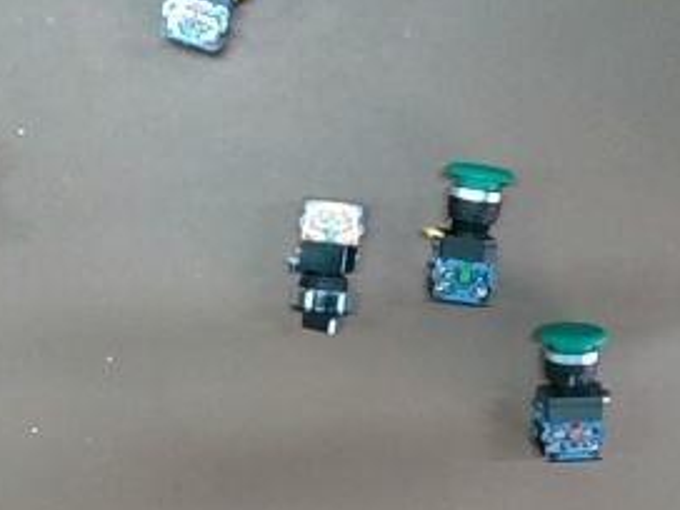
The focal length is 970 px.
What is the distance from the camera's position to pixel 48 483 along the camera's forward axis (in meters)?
0.59

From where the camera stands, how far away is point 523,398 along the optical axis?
0.60 m

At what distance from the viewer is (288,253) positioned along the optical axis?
58.2 centimetres

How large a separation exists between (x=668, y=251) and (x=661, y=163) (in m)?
0.05

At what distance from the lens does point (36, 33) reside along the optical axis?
55.8 centimetres

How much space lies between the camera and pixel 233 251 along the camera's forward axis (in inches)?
22.83

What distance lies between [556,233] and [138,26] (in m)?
0.27

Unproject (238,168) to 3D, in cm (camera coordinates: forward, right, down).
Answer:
(57.4, -6.1, -5.0)

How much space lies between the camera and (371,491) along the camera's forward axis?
1.976ft

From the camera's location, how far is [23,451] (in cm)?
58.7

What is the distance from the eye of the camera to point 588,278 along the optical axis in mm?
594

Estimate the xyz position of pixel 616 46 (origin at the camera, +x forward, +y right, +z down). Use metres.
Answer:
(0.579, 0.154, -0.117)

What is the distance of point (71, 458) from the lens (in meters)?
0.59

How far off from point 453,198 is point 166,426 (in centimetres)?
22.1

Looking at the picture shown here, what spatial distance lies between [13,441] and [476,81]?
35.5cm

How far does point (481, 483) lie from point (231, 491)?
0.16 metres

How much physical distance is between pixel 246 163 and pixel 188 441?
175 millimetres

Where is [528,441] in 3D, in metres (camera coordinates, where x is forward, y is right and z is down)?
(0.604, 0.115, 0.115)
